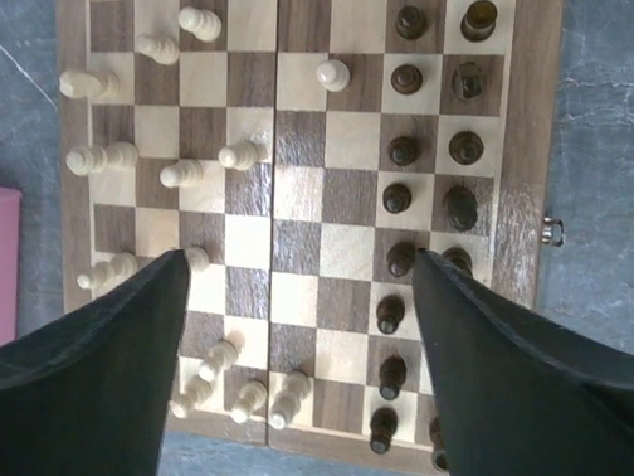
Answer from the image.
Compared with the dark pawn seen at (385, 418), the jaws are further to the left in the image.
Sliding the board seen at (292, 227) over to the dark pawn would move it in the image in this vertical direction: down.
